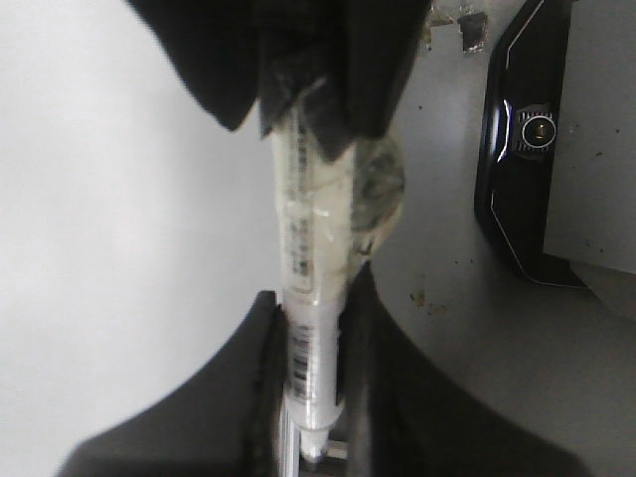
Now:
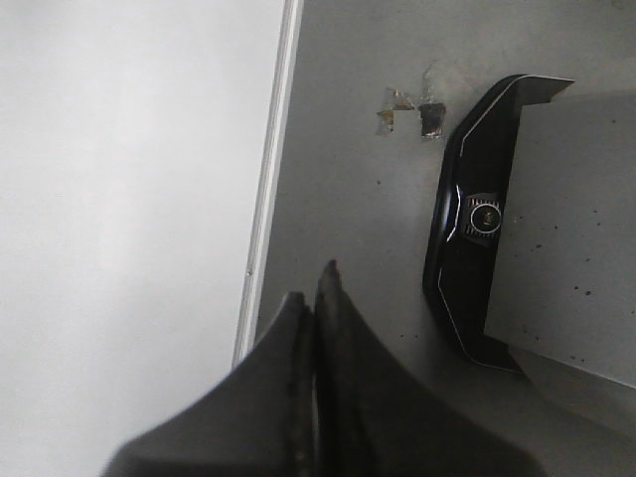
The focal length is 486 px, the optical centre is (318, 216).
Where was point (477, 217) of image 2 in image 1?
[529, 131]
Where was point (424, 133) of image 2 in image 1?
[466, 48]
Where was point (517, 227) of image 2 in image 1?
[574, 136]
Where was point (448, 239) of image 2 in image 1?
[499, 159]
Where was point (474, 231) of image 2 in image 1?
[526, 146]
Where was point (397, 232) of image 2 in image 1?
[444, 157]
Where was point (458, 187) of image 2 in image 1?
[506, 102]
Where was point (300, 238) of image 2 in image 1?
hidden
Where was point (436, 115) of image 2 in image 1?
[477, 26]
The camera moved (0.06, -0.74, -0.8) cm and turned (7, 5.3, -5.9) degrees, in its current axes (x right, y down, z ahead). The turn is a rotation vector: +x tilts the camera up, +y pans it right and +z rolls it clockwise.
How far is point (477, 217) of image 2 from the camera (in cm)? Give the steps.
Match in image 1: (529, 131)
Lens distortion: small
Without the rotation = (529, 131) rotated by (-7, -5.3, 5.9) degrees = (480, 212)
Shift in y = 212 - 217 = -5 px, too small to triangulate
Depth by eye ≈ 84.2 cm
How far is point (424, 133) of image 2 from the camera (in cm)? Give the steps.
Match in image 1: (466, 48)
Lens distortion: small
Without the rotation = (466, 48) rotated by (-7, -5.3, 5.9) degrees = (427, 128)
Shift in y = 128 - 133 = -5 px, too small to triangulate
Depth by eye ≈ 99.3 cm
